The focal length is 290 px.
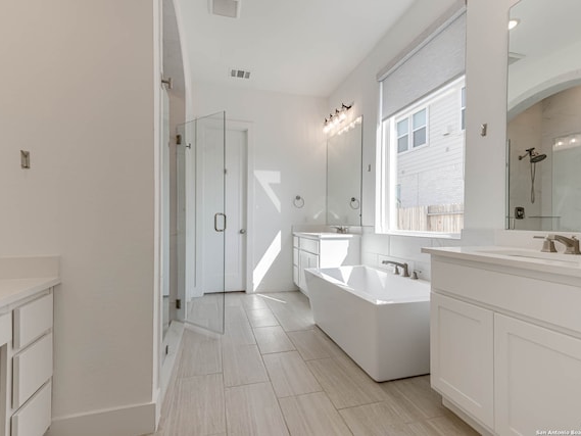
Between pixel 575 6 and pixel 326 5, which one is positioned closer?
pixel 575 6

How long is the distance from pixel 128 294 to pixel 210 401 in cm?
82

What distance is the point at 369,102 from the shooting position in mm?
3343

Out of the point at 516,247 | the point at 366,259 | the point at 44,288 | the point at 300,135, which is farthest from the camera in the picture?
the point at 300,135

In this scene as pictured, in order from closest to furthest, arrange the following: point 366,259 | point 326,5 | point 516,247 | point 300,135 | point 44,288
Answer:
point 44,288, point 516,247, point 326,5, point 366,259, point 300,135

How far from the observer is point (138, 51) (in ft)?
4.82

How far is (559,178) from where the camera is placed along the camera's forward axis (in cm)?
152

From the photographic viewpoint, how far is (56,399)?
1.39 meters

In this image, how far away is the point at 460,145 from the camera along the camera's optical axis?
9.22 ft

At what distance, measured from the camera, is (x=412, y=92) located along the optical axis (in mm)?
2627

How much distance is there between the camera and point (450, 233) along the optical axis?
2334 mm

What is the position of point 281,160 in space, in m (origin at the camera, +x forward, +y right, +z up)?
(4.34, -0.13, 0.84)

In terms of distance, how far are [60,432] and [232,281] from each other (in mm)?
2860

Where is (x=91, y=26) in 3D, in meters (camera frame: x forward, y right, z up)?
(1.42, -0.95, 0.92)

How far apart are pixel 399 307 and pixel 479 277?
0.66 meters

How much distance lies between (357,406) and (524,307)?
1.03 m

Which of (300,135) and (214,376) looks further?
(300,135)

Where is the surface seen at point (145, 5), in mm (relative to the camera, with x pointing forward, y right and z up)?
(1465, -714, 1048)

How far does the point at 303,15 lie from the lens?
270 cm

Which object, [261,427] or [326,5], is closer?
[261,427]

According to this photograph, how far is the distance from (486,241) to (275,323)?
2.06m

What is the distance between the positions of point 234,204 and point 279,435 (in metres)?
3.15

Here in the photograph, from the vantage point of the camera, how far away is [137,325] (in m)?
1.48
